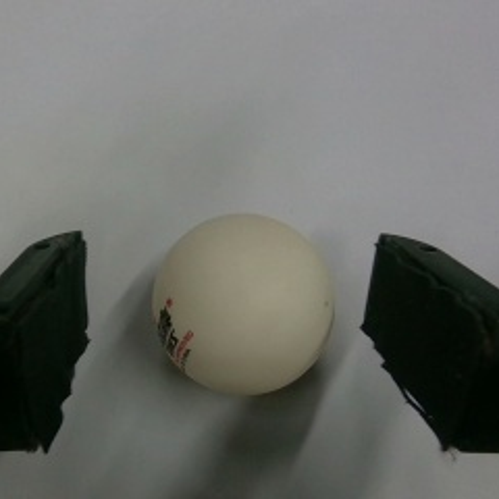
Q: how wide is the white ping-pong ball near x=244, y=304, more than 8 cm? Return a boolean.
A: false
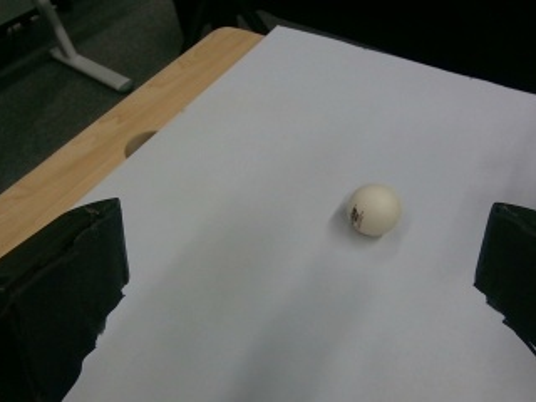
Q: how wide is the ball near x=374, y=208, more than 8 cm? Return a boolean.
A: false
